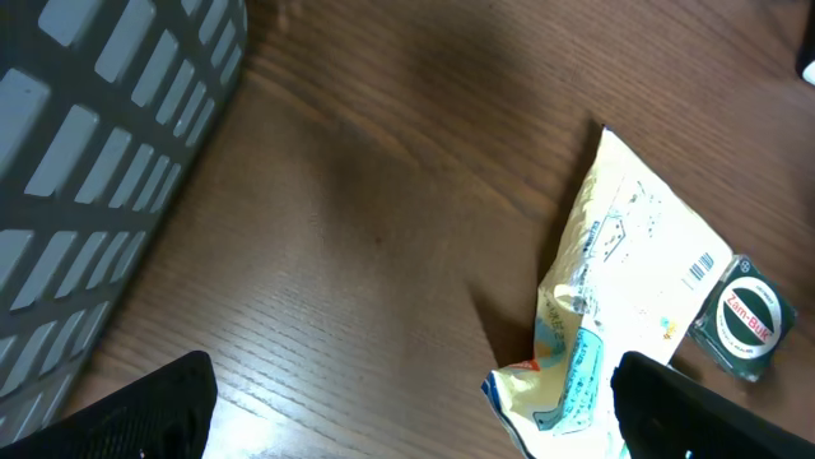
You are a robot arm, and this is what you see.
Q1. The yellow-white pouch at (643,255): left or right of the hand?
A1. Looks like right.

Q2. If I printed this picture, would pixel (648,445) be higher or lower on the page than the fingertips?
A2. In the picture, pixel (648,445) appears lower than the fingertips.

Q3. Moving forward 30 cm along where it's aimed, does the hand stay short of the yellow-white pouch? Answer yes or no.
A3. no

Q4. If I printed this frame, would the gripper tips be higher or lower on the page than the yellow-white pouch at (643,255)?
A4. In the frame, the gripper tips appear lower than the yellow-white pouch at (643,255).

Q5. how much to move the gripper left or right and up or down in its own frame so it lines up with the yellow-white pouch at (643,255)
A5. It's 14.1 cm to the right and 5.1 cm down.

